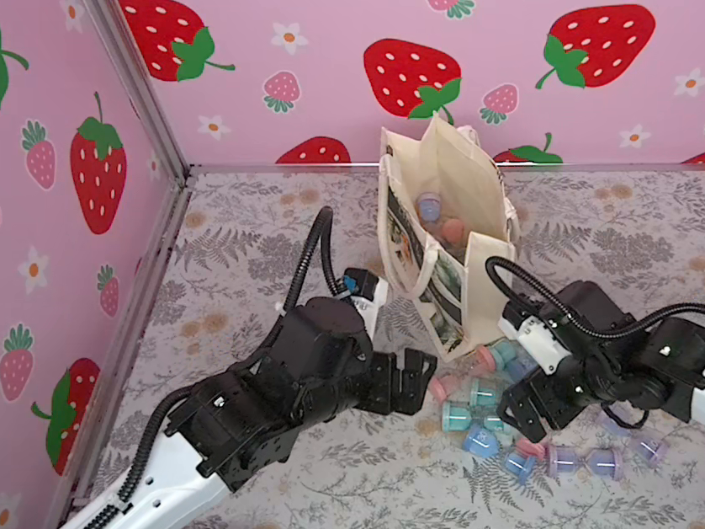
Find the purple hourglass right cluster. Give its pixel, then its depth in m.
(663, 456), 0.858 m
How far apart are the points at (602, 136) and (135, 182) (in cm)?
88.1
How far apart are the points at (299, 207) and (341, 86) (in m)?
0.243
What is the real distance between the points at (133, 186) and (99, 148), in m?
0.108
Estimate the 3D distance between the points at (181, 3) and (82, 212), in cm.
36.9
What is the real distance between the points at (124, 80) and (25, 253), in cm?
37.2
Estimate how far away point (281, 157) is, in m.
1.263
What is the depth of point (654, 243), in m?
1.123
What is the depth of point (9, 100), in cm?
78.3
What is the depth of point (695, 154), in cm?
126.1
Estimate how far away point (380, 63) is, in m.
1.094
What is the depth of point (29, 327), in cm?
82.2
